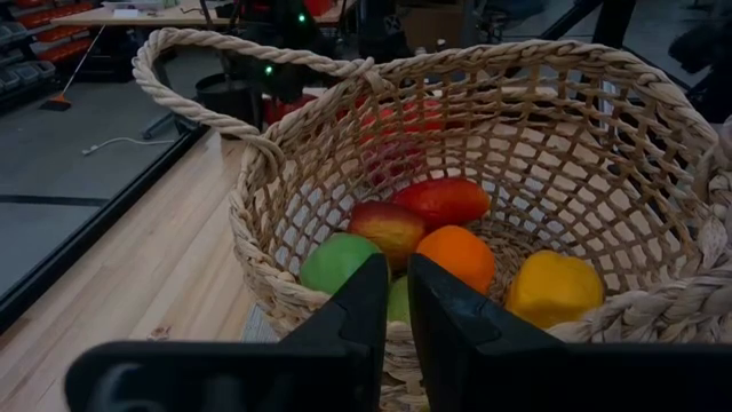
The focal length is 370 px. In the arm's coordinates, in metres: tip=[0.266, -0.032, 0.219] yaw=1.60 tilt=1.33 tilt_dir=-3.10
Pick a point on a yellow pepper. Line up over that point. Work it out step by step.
Yellow pepper: pixel (551, 287)
Spot straight below the gripper: below the image
Offset right in the image ≈ 0.131 m
Offset up in the image ≈ 0.128 m
Image right, in the arm's axes = (cos(yaw), sin(yaw)) = (cos(1.60), sin(1.60)) = (-0.029, 1.000)
Image up, in the arm's axes = (-sin(yaw), cos(yaw)) = (-1.000, -0.029)
Move = offset right × image right + offset up × image up = 0.131 × (-0.029, 1.000) + 0.128 × (-1.000, -0.029) = (-0.132, 0.127) m
Goal = tip + move = (0.266, -0.032) + (-0.132, 0.127) = (0.134, 0.095) m
Length of the move = √((-0.132)² + 0.127²) = 0.183 m
Lined up to begin with (within 0.02 m)? 0.183 ≥ 0.02, so no
